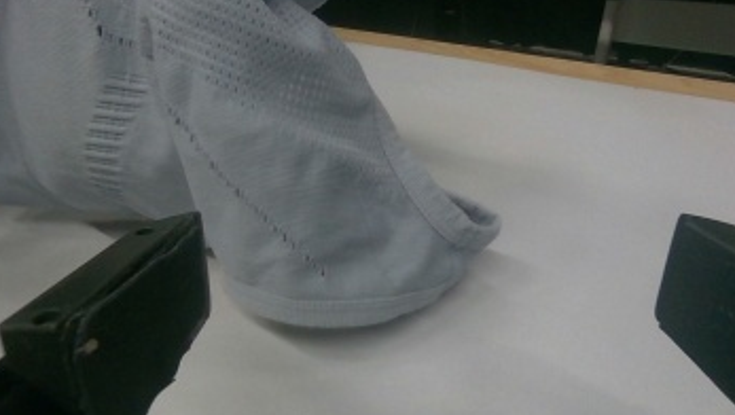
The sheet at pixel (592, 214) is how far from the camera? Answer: Roughly 26.5 cm from the viewpoint.
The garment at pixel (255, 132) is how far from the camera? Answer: Roughly 18.3 cm from the viewpoint.
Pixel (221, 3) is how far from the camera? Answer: Roughly 17.6 cm from the viewpoint.
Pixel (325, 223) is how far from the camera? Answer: Roughly 19.1 cm from the viewpoint.
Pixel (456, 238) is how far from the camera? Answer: Roughly 20.4 cm from the viewpoint.
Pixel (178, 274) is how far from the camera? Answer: Roughly 8.0 cm from the viewpoint.
